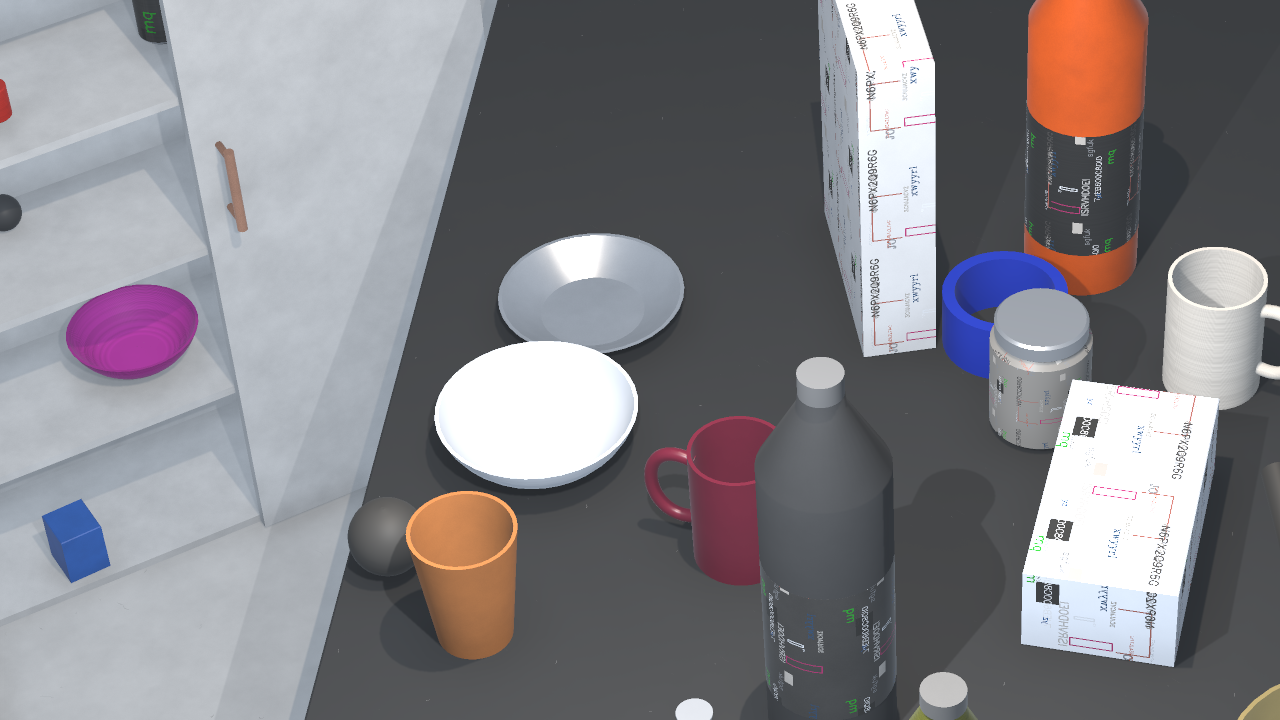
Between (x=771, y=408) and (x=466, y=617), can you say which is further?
(x=771, y=408)

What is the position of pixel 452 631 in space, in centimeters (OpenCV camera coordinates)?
(-13.0, 18.8, 226.7)

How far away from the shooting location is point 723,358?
8.224 feet

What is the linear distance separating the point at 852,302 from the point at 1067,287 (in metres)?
0.168

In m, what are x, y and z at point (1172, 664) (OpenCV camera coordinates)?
(0.365, 0.209, 2.237)

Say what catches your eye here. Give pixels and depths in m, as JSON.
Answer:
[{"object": "cup", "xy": [467, 570], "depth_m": 2.212}, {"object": "bottle", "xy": [827, 557], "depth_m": 2.068}]

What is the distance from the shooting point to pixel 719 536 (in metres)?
2.296

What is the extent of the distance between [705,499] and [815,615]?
200 millimetres

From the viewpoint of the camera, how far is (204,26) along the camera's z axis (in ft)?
10.750

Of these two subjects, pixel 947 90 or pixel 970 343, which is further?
pixel 947 90

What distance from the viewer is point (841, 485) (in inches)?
80.25

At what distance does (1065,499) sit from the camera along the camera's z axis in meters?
2.267

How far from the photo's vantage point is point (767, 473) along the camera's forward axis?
6.753ft

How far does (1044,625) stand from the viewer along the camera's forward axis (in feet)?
7.367

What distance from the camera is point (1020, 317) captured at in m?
2.366

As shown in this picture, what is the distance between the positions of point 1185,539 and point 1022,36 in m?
0.690

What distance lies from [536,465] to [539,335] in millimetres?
139

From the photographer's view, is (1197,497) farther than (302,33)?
No
